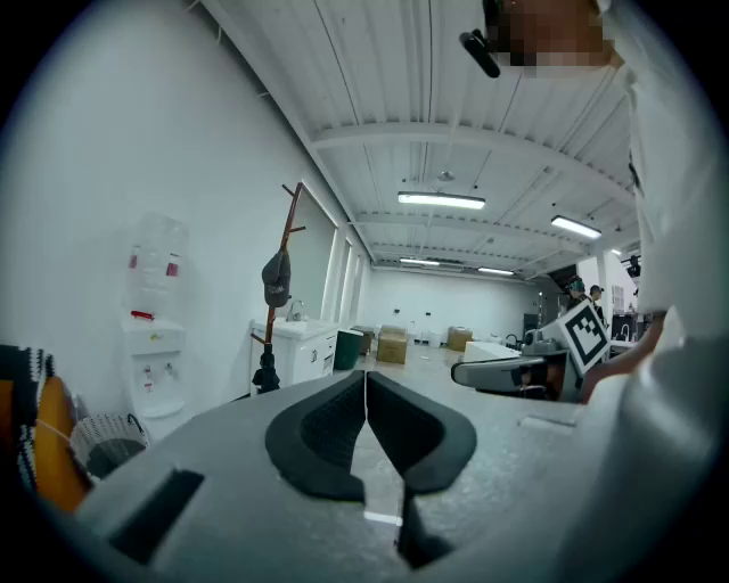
Along the viewing direction, how far away is the folded dark umbrella near [265, 372]?
0.74 metres.
If you stretched a string from the folded dark umbrella near [265, 372] straight to the coat stand near [293, 214], how long would it be?
0.86 metres.
distance from camera to point [447, 323]?
5.26 metres.
Depth of the coat stand near [293, 214] from the viewer?
0.89 metres.
How far apart, point to point, are point [336, 199] and point [231, 313]?
2.63 metres.
